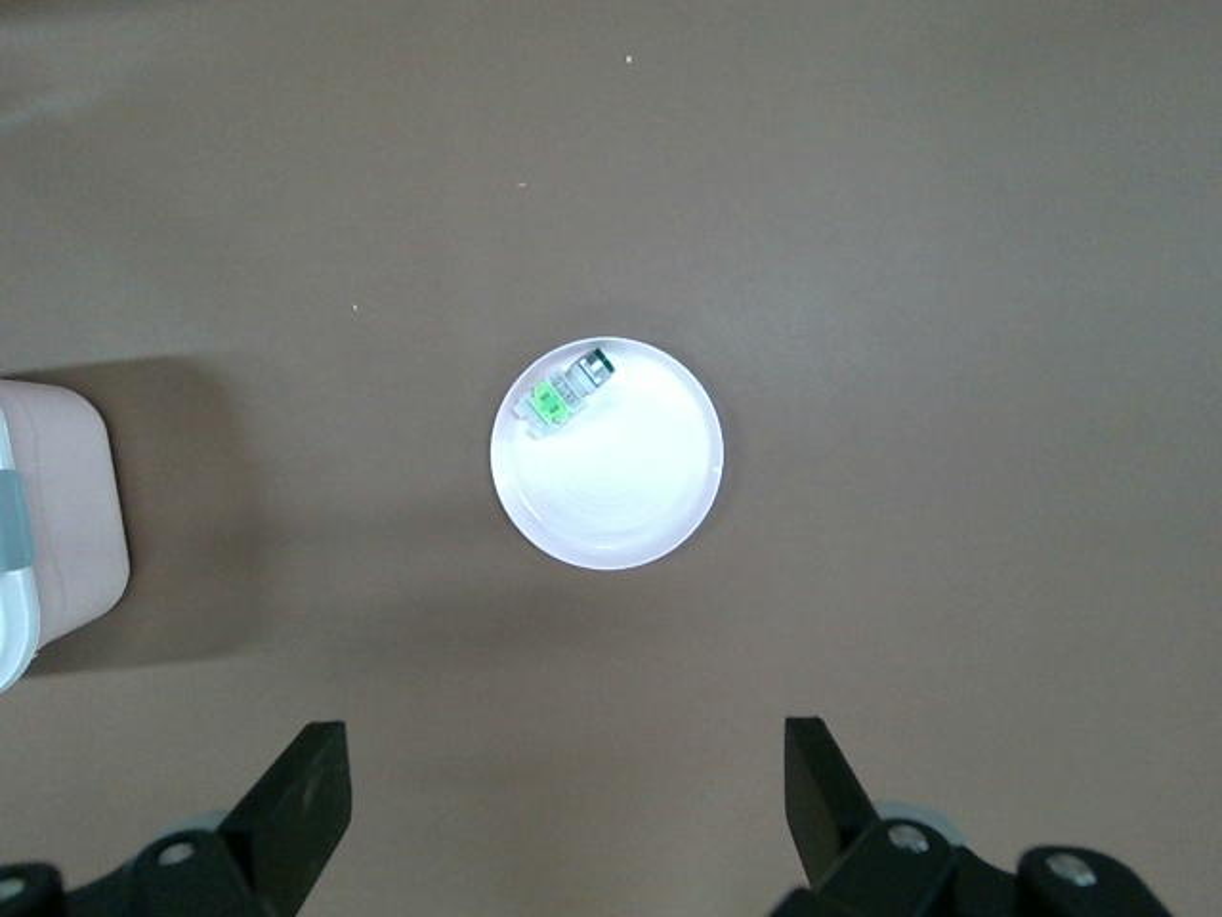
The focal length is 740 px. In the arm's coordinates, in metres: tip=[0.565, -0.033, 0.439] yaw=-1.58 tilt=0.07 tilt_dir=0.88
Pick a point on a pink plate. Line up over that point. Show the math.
Pink plate: at (632, 499)
Spot straight below the gripper: (628, 496)
Error right in the picture ≈ 0.003 m
Error up in the picture ≈ -0.002 m
Picture right, in the arm's axes = (cos(yaw), sin(yaw)) = (cos(-1.58), sin(-1.58)) = (-0.009, -1.000)
Picture up, in the arm's axes = (-sin(yaw), cos(yaw)) = (1.000, -0.009)
Move = error right × picture right + error up × picture up = 0.003 × (-0.009, -1.000) + (-0.002) × (1.000, -0.009) = (-0.002, -0.003) m
Target = tip + move = (0.565, -0.033) + (-0.002, -0.003) = (0.563, -0.036) m
Distance to move = √((-0.002)² + (-0.003)²) = 0.004 m
Lined up already (within 0.02 m)? 0.004 < 0.02, so yes
